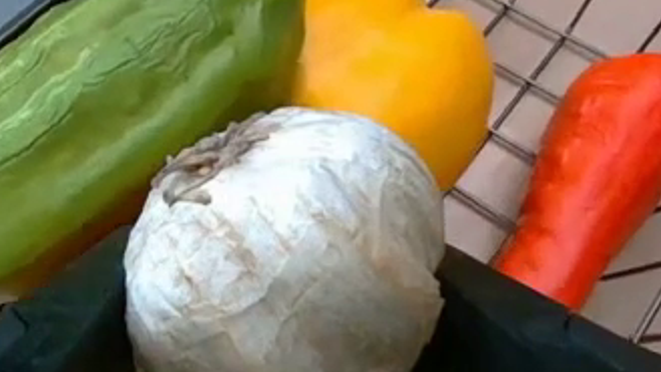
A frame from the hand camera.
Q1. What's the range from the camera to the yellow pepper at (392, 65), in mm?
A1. It's roughly 186 millimetres from the lens.

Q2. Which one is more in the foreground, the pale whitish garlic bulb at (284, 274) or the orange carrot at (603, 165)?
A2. The pale whitish garlic bulb is nearer.

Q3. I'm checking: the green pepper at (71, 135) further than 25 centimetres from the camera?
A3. no

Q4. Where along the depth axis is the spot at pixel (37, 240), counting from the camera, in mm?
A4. I'd estimate 129 millimetres.

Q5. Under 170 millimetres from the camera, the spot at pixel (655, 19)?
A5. no

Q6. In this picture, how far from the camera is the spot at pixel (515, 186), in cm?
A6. Maybe 25.4 centimetres.

